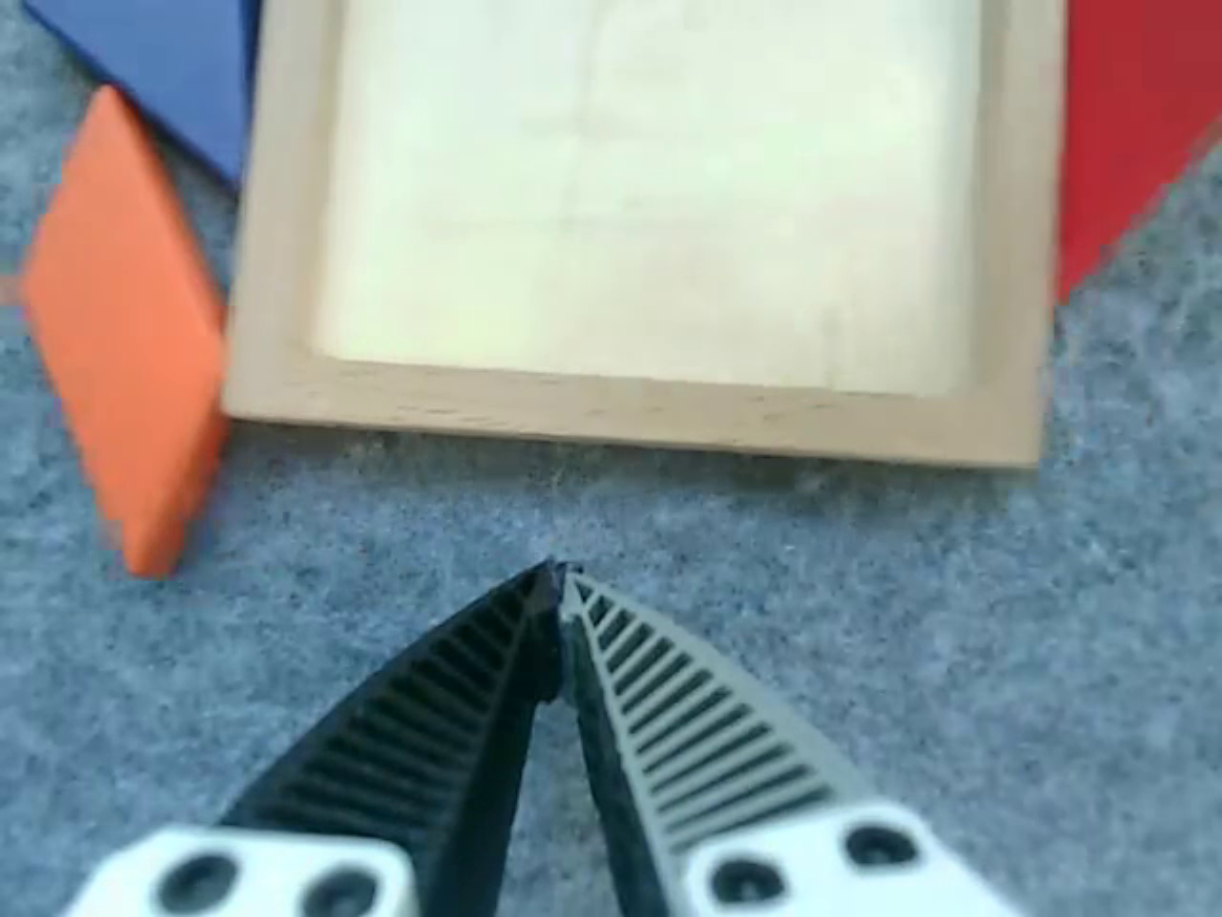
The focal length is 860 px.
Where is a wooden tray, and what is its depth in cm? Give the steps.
Position in the image: (715, 224)
Opposite edges: (247, 187), (1055, 234)
Apparent span = sqrt((1055 - 247)^2 + (234 - 187)^2) = 809 px
True span ≈ 12.0 cm
Distance from the camera = focal length * true span / apparent span = 860 * 12.0 / 809 = 12.8 cm
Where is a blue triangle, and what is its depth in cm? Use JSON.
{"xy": [180, 56], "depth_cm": 13.0}
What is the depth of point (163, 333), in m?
0.13
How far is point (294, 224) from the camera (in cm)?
12.8
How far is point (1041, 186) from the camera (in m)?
0.13
